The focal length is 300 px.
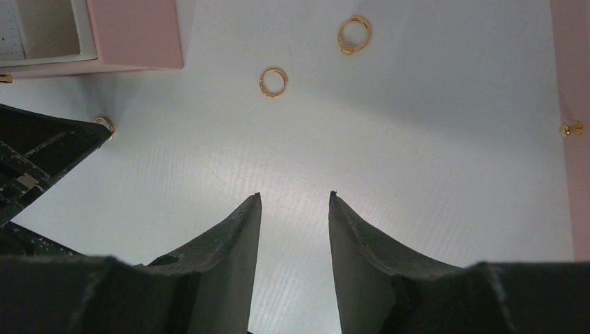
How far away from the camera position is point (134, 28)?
0.618 feet

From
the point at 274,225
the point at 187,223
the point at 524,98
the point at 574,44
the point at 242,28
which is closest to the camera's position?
the point at 574,44

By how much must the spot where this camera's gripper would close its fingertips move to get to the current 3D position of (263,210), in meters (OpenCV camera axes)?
(-0.028, 0.020, 0.107)

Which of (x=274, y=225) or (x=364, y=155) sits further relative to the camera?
(x=274, y=225)

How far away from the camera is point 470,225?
0.217 metres

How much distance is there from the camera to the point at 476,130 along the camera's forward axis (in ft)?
0.655

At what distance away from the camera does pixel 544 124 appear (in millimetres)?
189

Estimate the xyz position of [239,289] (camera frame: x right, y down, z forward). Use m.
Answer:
(-0.017, 0.037, 0.089)

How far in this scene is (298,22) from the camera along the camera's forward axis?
20.9cm

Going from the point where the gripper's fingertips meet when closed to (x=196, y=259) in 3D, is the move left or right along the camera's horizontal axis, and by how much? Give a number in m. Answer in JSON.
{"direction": "left", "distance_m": 0.023}

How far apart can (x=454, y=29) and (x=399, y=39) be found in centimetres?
3.4

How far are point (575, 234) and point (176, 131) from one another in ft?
1.003

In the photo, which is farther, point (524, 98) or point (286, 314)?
point (286, 314)

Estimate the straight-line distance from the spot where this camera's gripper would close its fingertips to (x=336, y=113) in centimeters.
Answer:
9.5

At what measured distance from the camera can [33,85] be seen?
282 millimetres

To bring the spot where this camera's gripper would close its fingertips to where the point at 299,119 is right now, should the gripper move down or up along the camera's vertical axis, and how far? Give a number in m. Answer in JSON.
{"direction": "up", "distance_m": 0.053}

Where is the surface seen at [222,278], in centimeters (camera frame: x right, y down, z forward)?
(-1.7, 2.6, 6.9)

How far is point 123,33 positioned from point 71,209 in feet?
0.750

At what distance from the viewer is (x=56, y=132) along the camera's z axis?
22.7 cm

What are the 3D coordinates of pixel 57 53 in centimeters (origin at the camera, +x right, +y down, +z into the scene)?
(-14.9, -7.1, 18.4)

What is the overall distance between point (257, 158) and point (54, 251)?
11.08 inches

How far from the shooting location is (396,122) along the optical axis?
211mm

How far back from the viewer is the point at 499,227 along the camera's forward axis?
0.213m

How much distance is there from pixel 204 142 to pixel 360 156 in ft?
0.422

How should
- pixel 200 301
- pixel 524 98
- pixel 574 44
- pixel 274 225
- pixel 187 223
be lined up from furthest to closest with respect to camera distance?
pixel 187 223, pixel 274 225, pixel 524 98, pixel 574 44, pixel 200 301

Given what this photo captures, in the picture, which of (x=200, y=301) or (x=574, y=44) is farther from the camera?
(x=574, y=44)

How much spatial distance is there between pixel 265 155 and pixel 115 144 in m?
0.147
